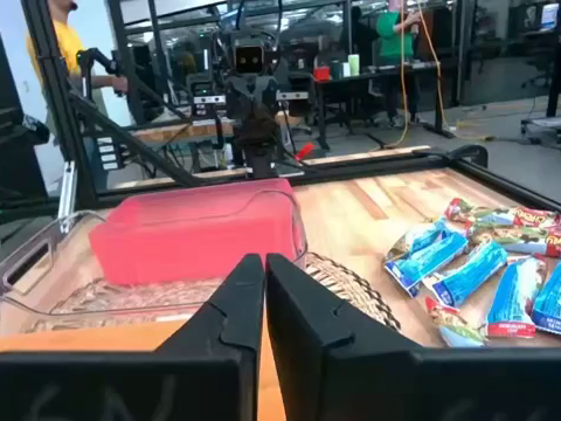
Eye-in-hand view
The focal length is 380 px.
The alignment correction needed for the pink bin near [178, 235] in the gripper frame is 7.3 cm to the left and 12.3 cm down.
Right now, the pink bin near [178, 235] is 32.5 cm from the gripper tips.
